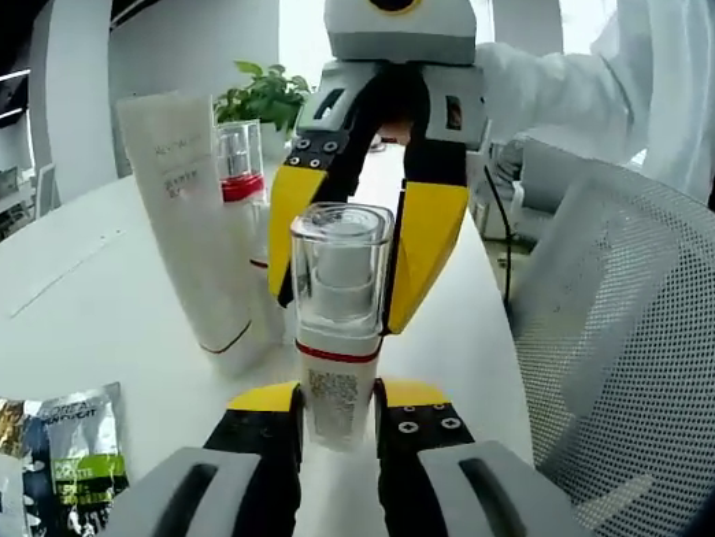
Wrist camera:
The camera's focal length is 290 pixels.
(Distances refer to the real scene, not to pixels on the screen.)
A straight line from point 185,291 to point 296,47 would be 254 cm long.
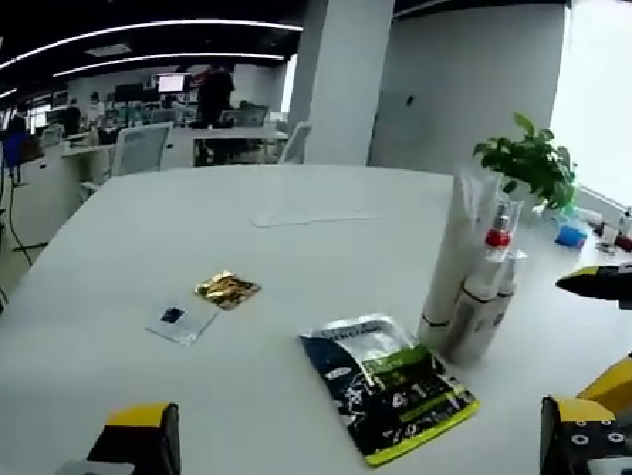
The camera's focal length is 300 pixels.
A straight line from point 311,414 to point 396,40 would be 418 cm long.
